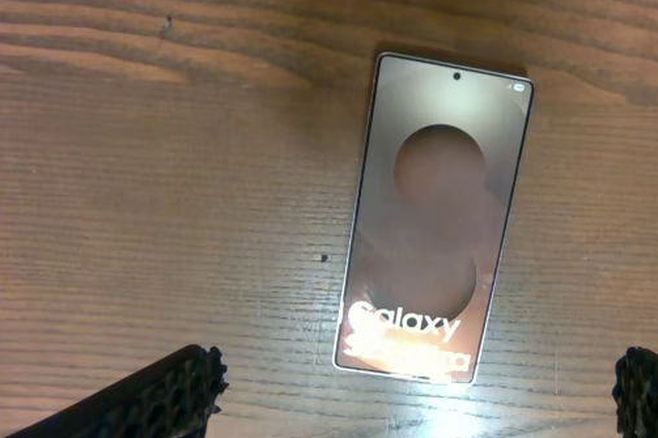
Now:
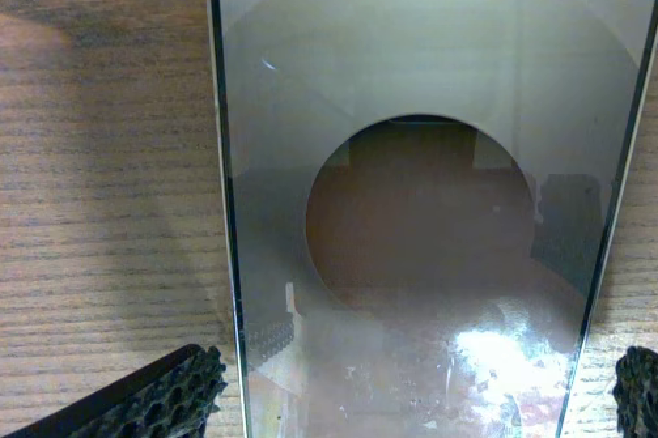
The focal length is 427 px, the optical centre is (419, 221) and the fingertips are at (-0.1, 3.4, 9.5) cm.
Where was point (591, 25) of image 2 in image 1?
[505, 102]
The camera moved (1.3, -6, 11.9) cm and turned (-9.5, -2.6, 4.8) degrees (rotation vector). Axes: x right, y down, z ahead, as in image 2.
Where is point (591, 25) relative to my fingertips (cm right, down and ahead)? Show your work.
In image 1: (505, 102)
Lens distortion: too large to triangulate
Estimated depth ≈ 8.1 cm
Right of the camera = (x - centre x) * depth / focal length = (591 - 419) * 8.1 / 427 = 3.3 cm
Down from the camera = (y - centre y) * depth / focal length = (25 - 221) * 8.1 / 427 = -3.7 cm
Offset = (right, down, depth) - fingertips = (3.3, -3.7, 8.1) - (-0.1, 3.4, 9.5) = (3.4, -7.1, -1.4) cm
Between the fingers? no
